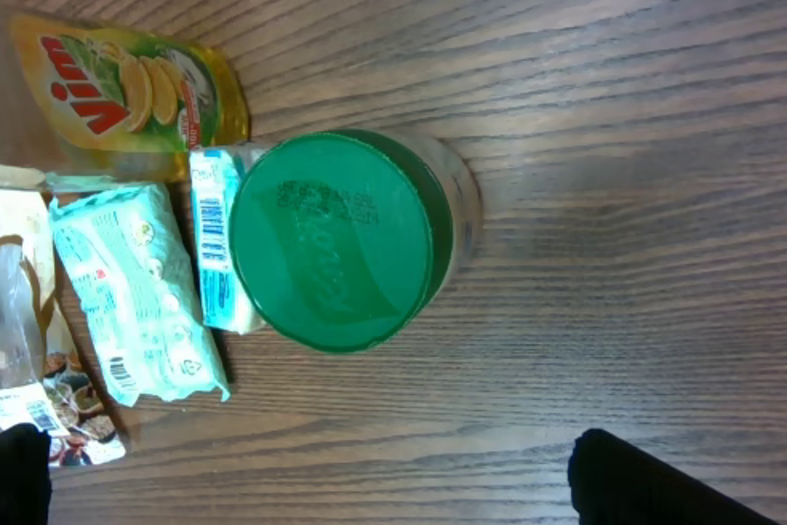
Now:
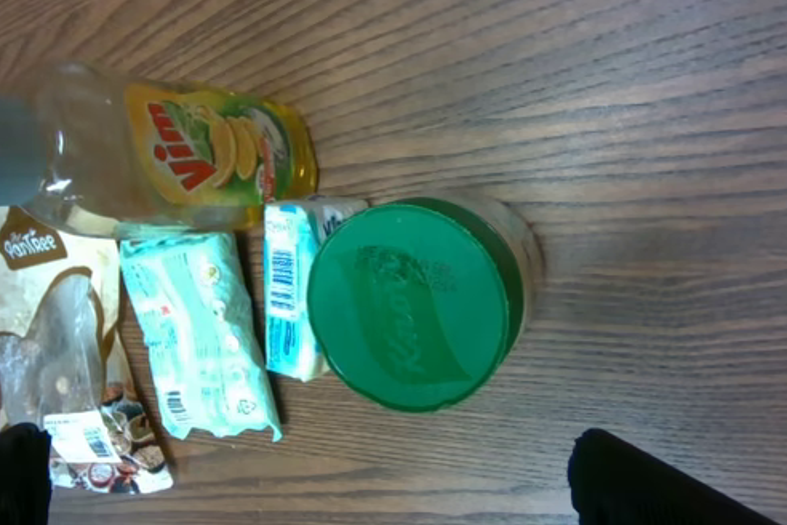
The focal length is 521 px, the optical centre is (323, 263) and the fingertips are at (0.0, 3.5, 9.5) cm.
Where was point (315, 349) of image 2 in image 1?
[251, 300]
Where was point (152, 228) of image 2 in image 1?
[65, 177]
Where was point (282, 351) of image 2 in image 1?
[217, 304]
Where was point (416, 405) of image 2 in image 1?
[346, 345]
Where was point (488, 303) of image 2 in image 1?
[412, 232]
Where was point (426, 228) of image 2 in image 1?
[345, 157]
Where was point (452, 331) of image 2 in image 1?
[377, 265]
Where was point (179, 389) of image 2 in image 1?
[122, 355]
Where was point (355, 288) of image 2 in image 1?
[278, 227]
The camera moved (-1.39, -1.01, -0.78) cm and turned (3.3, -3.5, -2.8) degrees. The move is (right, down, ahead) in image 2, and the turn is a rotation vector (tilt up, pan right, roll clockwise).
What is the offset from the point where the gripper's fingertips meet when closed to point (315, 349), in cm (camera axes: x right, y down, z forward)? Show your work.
Match in image 1: (251, 300)
Lens distortion: small
With the camera's turn undone = (251, 300) rotated by (-3.3, 3.5, 2.8) degrees = (280, 327)
Parallax in x = 280 - 315 = -35 px
Pixels from centre = 280 - 323 = -43 px
Depth = (focal length × move right - pixels from centre × move ahead) / parallax = (521 × (-1.39) - (-43) × (-0.78)) / (-35) = (-724.19 - 33.54) / (-35) = -757.73 / (-35) = 21.6 cm
Right of the camera = (x - centre x) × depth / focal length = (315 - 323) × 21.6 / 521 = -0.3 cm
Down from the camera = (y - centre y) × depth / focal length = (349 - 263) × 21.6 / 521 = 3.6 cm
Offset = (right, down, depth) - fingertips = (-0.3, 3.6, 21.6) - (0.0, 3.5, 9.5) = (-0.3, 0.1, 12.1) cm
Between the fingers? no
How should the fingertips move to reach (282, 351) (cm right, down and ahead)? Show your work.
Match in image 1: (217, 304)
Lens distortion: small
With the camera's turn undone = (217, 304) rotated by (-3.3, 3.5, 2.8) degrees = (247, 329)
Parallax in x = 247 - 282 = -35 px
Pixels from centre = 247 - 323 = -76 px
Depth = (focal length × move right - pixels from centre × move ahead) / parallax = (521 × (-1.39) - (-76) × (-0.78)) / (-35) = (-724.19 - 59.28) / (-35) = -783.47 / (-35) = 22.4 cm
Right of the camera = (x - centre x) × depth / focal length = (282 - 323) × 22.4 / 521 = -1.8 cm
Down from the camera = (y - centre y) × depth / focal length = (351 - 263) × 22.4 / 521 = 3.8 cm
Offset = (right, down, depth) - fingertips = (-1.8, 3.8, 22.4) - (0.0, 3.5, 9.5) = (-1.8, 0.3, 12.9) cm
Between the fingers? no
